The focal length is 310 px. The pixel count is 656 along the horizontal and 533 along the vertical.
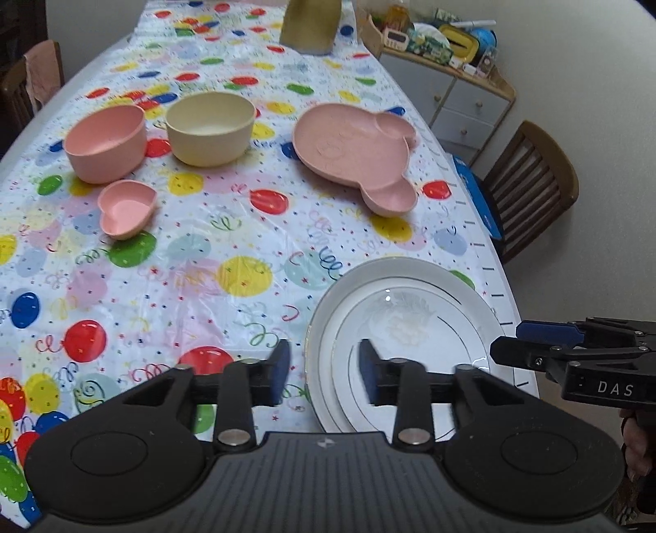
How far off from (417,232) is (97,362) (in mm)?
357

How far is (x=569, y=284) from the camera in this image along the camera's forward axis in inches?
29.46

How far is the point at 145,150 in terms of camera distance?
0.30 meters

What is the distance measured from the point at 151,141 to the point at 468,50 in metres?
1.11

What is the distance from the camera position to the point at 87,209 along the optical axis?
260mm

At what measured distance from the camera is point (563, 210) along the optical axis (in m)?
0.64

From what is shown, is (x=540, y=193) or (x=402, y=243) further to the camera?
(x=540, y=193)

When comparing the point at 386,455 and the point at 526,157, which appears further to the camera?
the point at 526,157

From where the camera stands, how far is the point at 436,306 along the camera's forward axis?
0.926 ft

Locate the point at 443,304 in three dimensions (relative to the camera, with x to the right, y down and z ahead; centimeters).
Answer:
(11.5, 3.0, 28.3)

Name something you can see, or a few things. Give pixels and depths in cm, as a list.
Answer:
- worktop [163,262]: 25.3 cm
- pink bowl [107,141]: 30.3 cm

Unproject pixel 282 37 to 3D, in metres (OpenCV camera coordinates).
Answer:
(-0.103, -0.579, 0.586)

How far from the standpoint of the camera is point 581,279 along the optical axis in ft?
2.31

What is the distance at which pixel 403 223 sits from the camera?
1.158ft

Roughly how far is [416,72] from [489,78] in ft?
1.31

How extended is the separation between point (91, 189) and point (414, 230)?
391mm

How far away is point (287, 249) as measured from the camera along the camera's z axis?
294mm

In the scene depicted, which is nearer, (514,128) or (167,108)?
(167,108)
